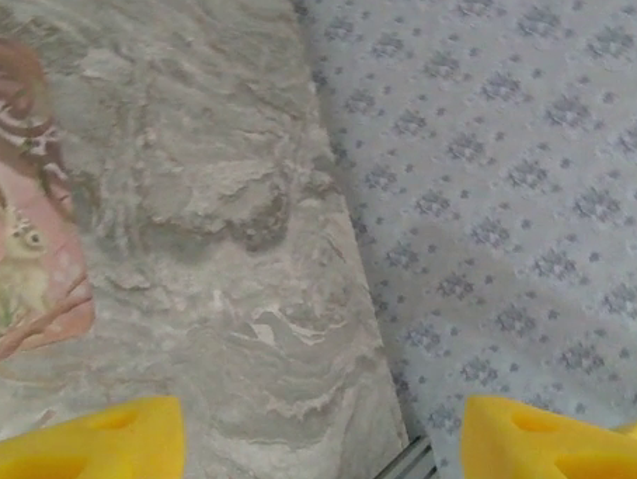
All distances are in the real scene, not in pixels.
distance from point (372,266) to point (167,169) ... 38.9 centimeters
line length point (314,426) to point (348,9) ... 58.0 centimeters
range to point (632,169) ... 62.3 centimeters
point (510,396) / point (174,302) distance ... 46.7 centimeters
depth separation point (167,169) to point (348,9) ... 29.3 centimeters
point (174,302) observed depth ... 47.6 centimeters
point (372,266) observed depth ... 81.2 centimeters
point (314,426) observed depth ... 58.7 centimeters
